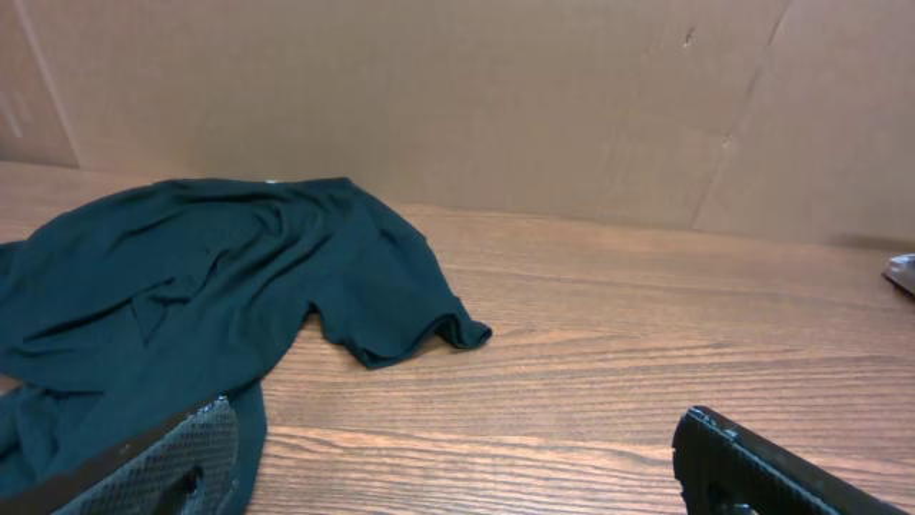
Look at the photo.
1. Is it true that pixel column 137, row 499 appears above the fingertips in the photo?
No.
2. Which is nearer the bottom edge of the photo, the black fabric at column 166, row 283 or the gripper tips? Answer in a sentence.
The gripper tips are nearer the bottom of the photo than the black fabric at column 166, row 283.
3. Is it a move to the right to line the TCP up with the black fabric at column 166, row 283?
no
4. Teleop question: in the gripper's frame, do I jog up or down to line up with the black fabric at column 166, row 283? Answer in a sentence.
Go down.
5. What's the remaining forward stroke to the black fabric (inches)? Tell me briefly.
10.0 inches in the pointing direction.
